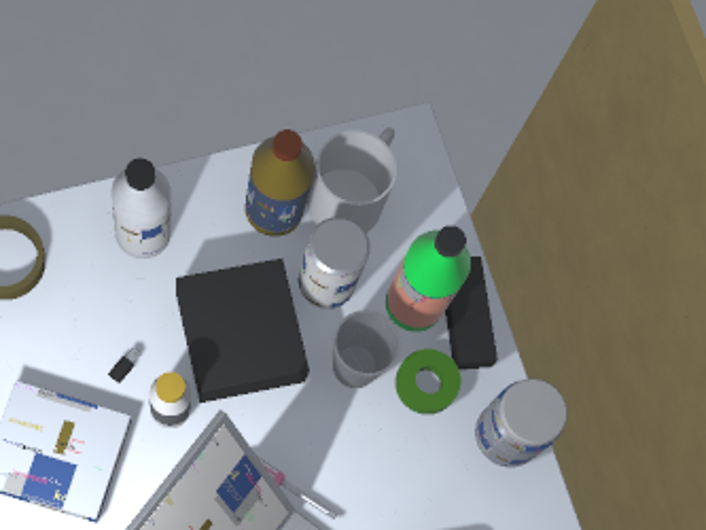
* **distance between the can at <333, 261> and the block at <471, 323> (m):** 0.2
* **depth to the can at <333, 261> (m):** 1.4
* **lens-to-block at <471, 323> distance (m):** 1.5
* **pixel <253, 185> camera depth (m):** 1.4
* **3D dist pixel <276, 170> to pixel <227, 111> (m):** 1.0
* **pixel <685, 461> depth (m):** 1.6
